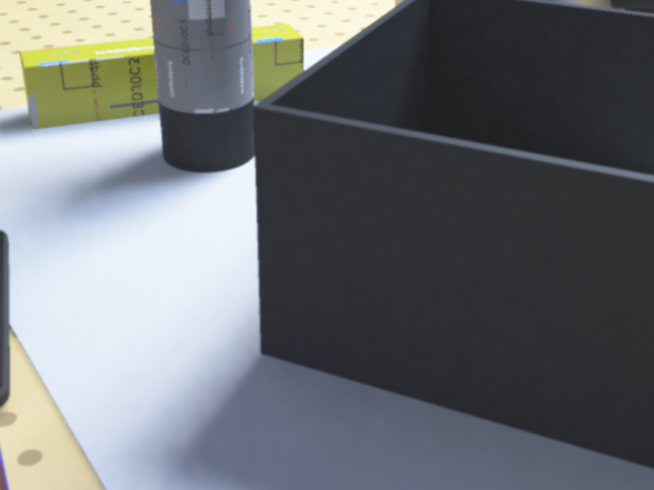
Point (297, 69) sits 0.701 m from the camera.
The distance separating point (419, 271) and point (295, 50) is roughly 0.354 m.
The direct distance between point (553, 280) and point (297, 69) works out to 0.388 m.
Along the camera's viewing axis, point (295, 50) is 0.693 m out.
Point (322, 53) lies at roughly 0.797 m from the camera.
